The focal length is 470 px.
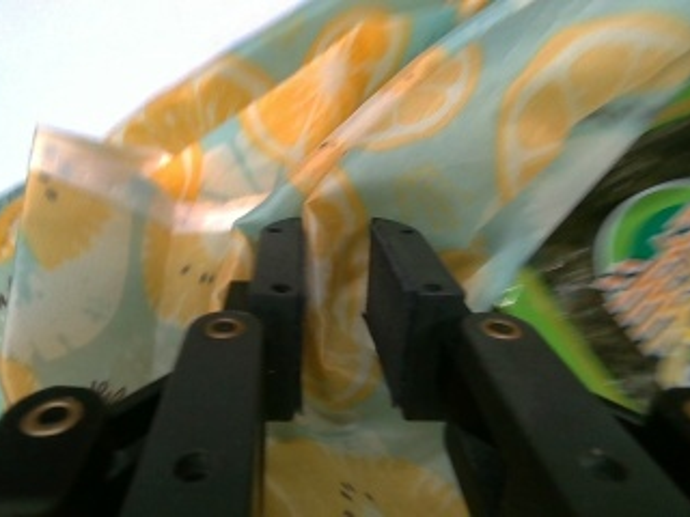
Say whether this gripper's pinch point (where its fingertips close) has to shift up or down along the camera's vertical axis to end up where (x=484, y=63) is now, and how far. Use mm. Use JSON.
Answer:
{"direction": "up", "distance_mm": 49}

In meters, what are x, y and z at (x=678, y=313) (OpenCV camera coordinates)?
(0.076, 0.013, 0.113)

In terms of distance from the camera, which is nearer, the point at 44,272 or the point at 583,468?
the point at 583,468

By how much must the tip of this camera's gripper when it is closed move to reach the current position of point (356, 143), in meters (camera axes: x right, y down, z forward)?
(0.003, -0.030, 0.000)

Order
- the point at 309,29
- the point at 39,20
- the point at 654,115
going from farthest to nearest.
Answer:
the point at 39,20 → the point at 309,29 → the point at 654,115

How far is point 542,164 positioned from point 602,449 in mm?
74

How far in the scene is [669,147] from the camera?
0.131 meters

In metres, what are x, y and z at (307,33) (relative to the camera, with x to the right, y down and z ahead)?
(-0.012, -0.072, 0.149)

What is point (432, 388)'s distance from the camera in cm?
8.3

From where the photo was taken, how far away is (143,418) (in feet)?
0.218

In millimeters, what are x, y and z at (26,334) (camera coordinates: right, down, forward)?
(-69, 17, 95)

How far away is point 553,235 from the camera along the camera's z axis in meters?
0.112

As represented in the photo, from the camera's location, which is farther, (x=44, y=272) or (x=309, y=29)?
(x=309, y=29)

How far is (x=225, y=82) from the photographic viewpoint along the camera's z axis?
0.146 metres

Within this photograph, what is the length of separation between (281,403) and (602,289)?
0.082 meters

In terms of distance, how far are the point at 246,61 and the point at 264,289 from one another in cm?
9.8

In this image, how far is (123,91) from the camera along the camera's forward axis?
0.177 metres

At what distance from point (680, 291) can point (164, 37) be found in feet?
0.644

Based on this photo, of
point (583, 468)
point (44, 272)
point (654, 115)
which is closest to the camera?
point (583, 468)

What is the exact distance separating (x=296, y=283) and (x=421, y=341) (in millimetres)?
24

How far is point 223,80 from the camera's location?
146 millimetres

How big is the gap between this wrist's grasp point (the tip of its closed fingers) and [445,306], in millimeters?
37

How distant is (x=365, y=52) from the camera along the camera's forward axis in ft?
0.432

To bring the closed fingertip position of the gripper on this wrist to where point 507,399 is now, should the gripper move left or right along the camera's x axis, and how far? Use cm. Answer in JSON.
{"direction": "right", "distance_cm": 2.0}

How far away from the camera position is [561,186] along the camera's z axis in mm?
110

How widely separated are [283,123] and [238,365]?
89mm
